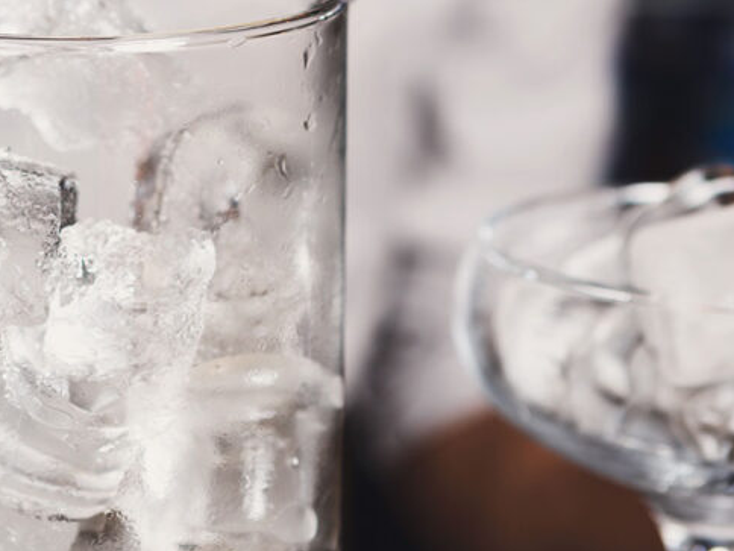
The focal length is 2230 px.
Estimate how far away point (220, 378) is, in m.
0.39
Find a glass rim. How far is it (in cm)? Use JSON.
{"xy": [134, 41], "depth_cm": 37.4}
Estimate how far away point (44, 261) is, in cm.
38.1
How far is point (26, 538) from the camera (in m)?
0.38
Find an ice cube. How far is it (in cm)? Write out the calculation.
Location: (238, 222)
Edge pixels: (202, 116), (275, 349)
Apparent size = √((275 − 202)² + (349 − 116)²) = 244 px
True size ≈ 4.3 cm
Distance = focal length × true size / apparent size = 2230 × 4.3 / 244 = 39.3 cm
